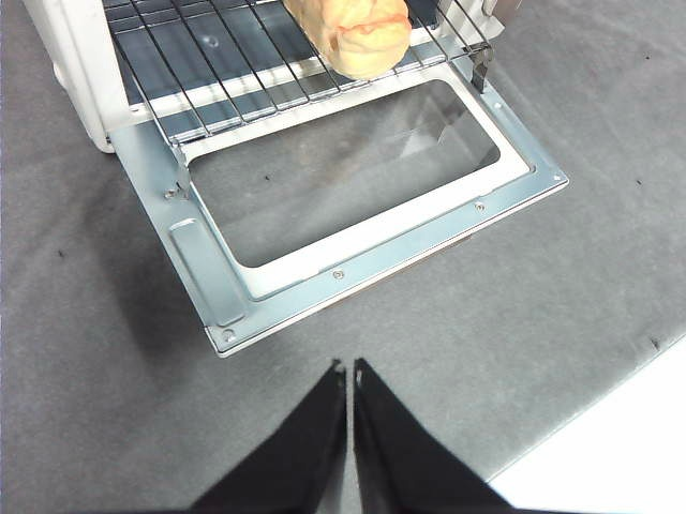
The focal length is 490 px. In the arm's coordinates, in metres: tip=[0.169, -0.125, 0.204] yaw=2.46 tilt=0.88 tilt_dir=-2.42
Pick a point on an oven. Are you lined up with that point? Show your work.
Oven: pixel (292, 181)
Spot straight below the gripper: (292, 452)
Gap right in the picture ≈ -0.011 m
Gap up in the picture ≈ 0.192 m
Picture right, in the arm's axes = (cos(yaw), sin(yaw)) = (cos(2.46), sin(2.46)) = (-0.777, 0.630)
Picture up, in the arm's axes = (-sin(yaw), cos(yaw)) = (-0.630, -0.777)
Move = gap right × picture right + gap up × picture up = -0.011 × (-0.777, 0.630) + 0.192 × (-0.630, -0.777) = (-0.112, -0.156) m
Target = tip + move = (0.169, -0.125) + (-0.112, -0.156) = (0.057, -0.281) m
Distance to move = √((-0.112)² + (-0.156)²) = 0.192 m
Lined up (within 0.02 m)? 0.192 ≥ 0.02, so no
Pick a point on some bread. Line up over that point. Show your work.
Bread: pixel (360, 36)
Spot straight below the gripper: (292, 452)
Gap right in the picture ≈ 0.019 m
Gap up in the picture ≈ 0.213 m
Picture right, in the arm's axes = (cos(yaw), sin(yaw)) = (cos(2.46), sin(2.46)) = (-0.777, 0.630)
Picture up, in the arm's axes = (-sin(yaw), cos(yaw)) = (-0.630, -0.777)
Move = gap right × picture right + gap up × picture up = 0.019 × (-0.777, 0.630) + 0.213 × (-0.630, -0.777) = (-0.149, -0.154) m
Target = tip + move = (0.169, -0.125) + (-0.149, -0.154) = (0.020, -0.279) m
Distance to move = √((-0.149)² + (-0.154)²) = 0.214 m
Lined up before moving (within 0.02 m)? 0.214 ≥ 0.02, so no
